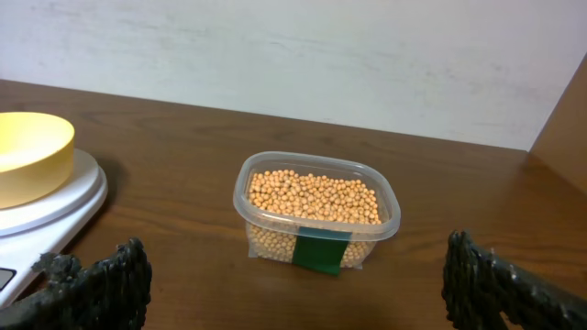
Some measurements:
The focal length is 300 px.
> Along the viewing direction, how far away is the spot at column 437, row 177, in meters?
0.508 meters.
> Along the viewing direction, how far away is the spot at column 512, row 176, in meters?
0.556 meters.
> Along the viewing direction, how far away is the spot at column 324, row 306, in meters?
0.264 meters.
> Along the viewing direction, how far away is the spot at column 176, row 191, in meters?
0.376 meters.
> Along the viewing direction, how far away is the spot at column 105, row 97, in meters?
0.587 meters.
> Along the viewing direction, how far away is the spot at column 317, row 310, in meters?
0.261 meters.
